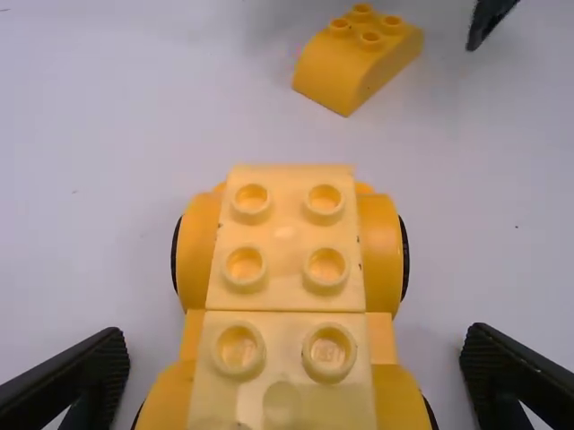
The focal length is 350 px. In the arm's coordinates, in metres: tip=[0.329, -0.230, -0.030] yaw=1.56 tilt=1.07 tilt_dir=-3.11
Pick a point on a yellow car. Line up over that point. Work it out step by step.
Yellow car: pixel (285, 270)
Spot straight below the gripper: (296, 345)
Error right in the picture: about 0.000 m
Error up in the picture: about 0.006 m
Picture right, in the arm's axes = (cos(yaw), sin(yaw)) = (cos(1.56), sin(1.56)) = (0.011, 1.000)
Picture up, in the arm's axes = (-sin(yaw), cos(yaw)) = (-1.000, 0.011)
Move = error right * picture right + error up * picture up = 0.000 * (0.011, 1.000) + 0.006 * (-1.000, 0.011) = (-0.006, 0.000) m
Goal = tip + move = (0.329, -0.230) + (-0.006, 0.000) = (0.323, -0.230) m
Length of the move = sqrt((-0.006)^2 + 0.000^2) = 0.006 m
Lined up before moving (within 0.02 m)? 0.006 < 0.02, so yes
